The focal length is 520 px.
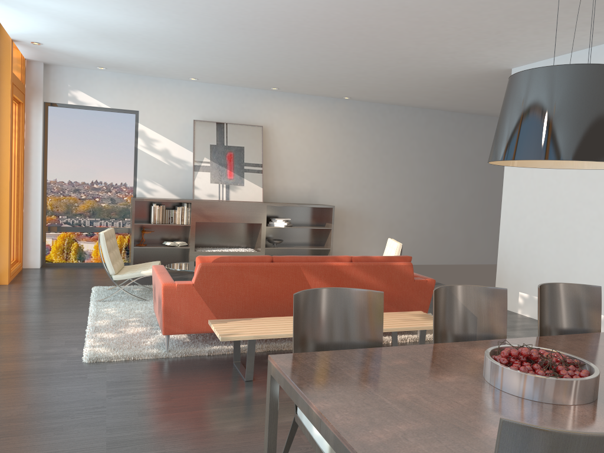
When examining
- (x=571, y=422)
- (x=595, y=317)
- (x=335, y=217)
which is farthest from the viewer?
(x=335, y=217)

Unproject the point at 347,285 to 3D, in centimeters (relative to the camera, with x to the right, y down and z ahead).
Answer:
(41, 58, 476)

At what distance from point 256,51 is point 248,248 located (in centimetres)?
336

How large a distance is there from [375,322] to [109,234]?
450 cm

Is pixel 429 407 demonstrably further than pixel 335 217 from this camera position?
No

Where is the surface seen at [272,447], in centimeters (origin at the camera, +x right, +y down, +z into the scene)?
(-13, 100, 232)

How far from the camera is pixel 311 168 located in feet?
31.8

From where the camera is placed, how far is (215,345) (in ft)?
15.0

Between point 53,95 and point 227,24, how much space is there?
3.99 metres

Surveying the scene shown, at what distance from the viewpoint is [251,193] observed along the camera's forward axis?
29.5 feet

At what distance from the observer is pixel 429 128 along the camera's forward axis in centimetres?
1052

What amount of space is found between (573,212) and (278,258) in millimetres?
3553

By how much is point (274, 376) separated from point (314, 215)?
7.45 m

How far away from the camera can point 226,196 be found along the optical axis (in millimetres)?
8836

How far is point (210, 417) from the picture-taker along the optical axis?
3260 mm

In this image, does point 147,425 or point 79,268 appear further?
point 79,268

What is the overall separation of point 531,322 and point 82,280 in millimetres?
5933

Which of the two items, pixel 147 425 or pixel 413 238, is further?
pixel 413 238

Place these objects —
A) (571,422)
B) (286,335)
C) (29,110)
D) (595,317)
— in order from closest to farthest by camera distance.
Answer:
(571,422)
(595,317)
(286,335)
(29,110)

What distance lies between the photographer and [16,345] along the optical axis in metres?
4.44

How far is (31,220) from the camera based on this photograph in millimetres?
8036

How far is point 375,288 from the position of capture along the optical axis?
4.88 metres

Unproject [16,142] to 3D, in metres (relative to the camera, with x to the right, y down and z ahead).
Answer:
(-4.20, -1.17, 7.69)
